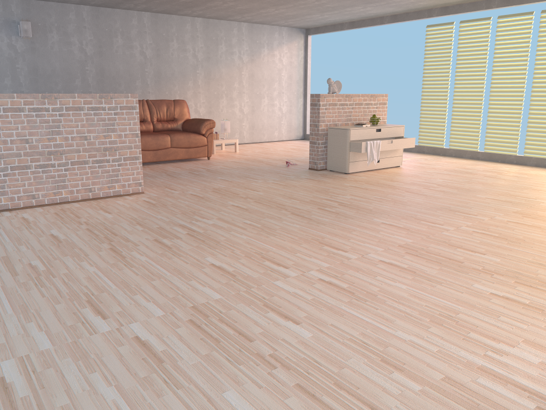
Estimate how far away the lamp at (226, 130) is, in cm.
881.1
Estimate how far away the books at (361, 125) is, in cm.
662.4
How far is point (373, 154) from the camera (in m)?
6.260
